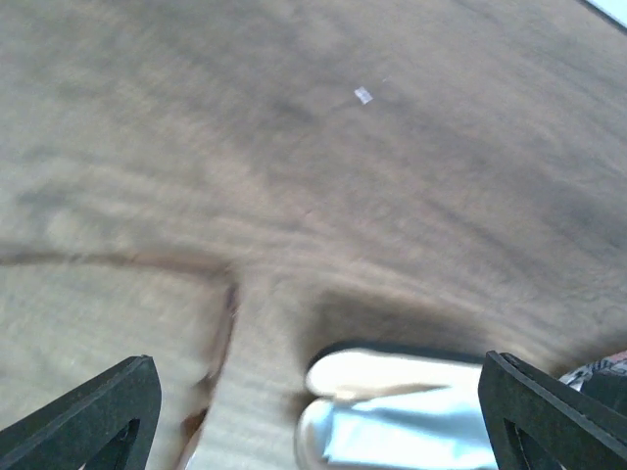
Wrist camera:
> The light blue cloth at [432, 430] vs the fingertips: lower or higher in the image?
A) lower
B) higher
A
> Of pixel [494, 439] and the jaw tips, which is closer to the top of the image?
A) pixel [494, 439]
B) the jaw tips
B
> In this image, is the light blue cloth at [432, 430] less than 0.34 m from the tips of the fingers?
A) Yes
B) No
A
